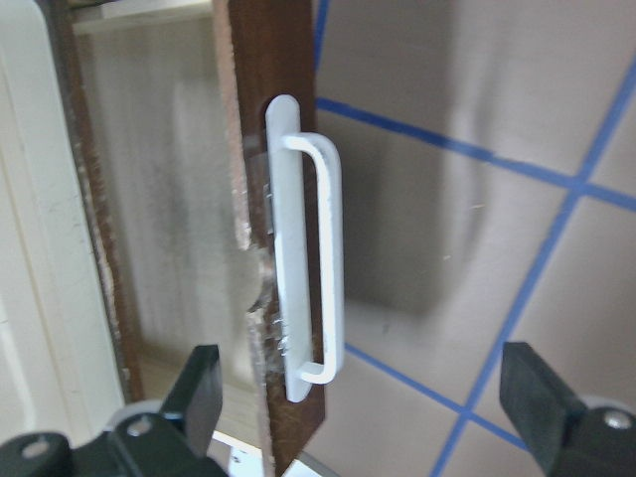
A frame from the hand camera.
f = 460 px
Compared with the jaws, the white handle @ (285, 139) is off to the left.
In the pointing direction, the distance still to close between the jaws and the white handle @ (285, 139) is 10.7 centimeters.
